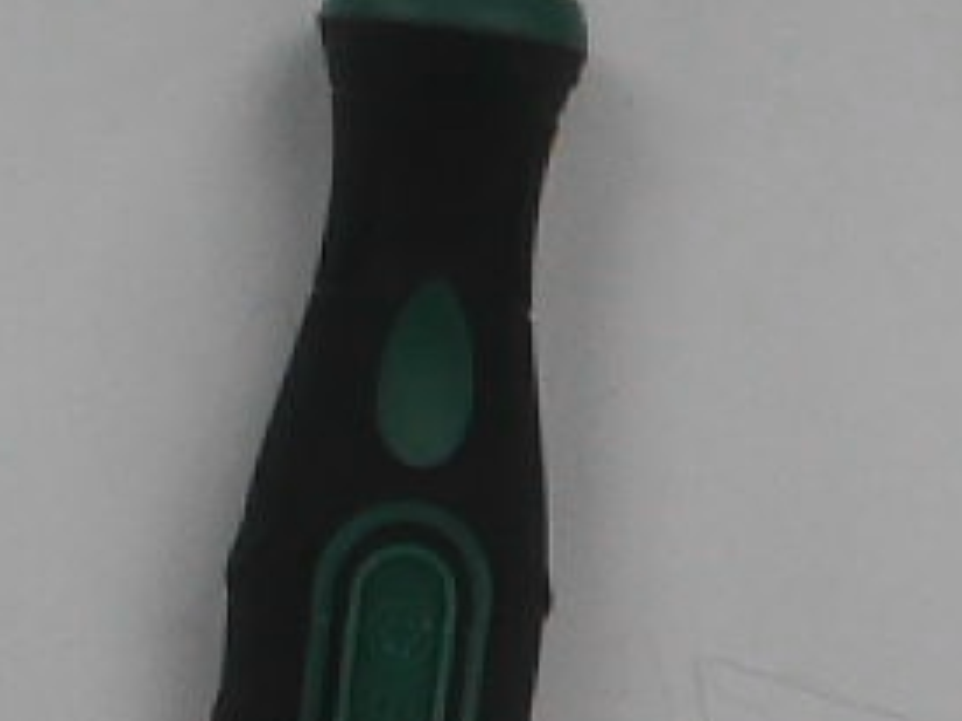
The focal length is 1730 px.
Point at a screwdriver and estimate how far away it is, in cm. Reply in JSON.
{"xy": [390, 558], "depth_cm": 17.5}
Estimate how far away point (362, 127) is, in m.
0.18
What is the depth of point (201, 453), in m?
0.20
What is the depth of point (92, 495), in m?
0.20
